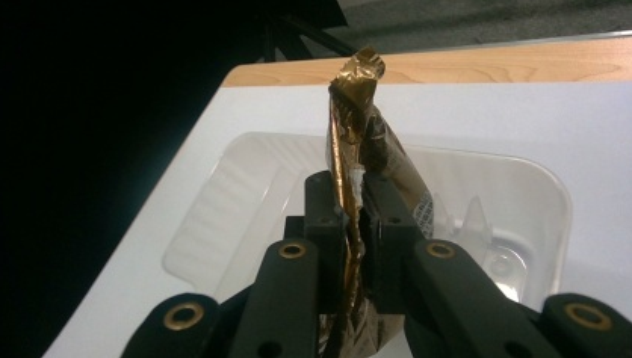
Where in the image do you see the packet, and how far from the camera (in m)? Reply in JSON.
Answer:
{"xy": [357, 121], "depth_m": 0.094}

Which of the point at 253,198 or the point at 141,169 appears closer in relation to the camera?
the point at 253,198

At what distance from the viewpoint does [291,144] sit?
252mm

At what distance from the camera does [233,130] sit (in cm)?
45.6

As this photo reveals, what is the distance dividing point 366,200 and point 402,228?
15 millimetres

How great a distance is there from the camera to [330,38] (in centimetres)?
133.2

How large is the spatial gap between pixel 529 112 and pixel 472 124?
4.1 centimetres

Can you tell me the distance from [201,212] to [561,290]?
0.251m

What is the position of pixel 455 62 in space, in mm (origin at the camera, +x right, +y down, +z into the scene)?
(144, -120, 337)

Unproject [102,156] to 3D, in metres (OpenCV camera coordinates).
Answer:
(-0.470, -0.050, 0.719)

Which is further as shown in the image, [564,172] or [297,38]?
[297,38]

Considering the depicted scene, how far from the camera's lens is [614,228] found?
19.3 cm

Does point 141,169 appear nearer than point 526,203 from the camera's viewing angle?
No

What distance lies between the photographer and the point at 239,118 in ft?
1.519

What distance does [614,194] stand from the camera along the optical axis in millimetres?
202

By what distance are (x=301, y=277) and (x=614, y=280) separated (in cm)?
21.0

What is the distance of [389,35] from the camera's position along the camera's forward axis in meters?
1.377

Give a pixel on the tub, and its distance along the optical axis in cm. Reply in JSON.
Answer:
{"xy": [226, 218], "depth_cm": 27.9}

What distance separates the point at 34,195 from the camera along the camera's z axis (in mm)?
652
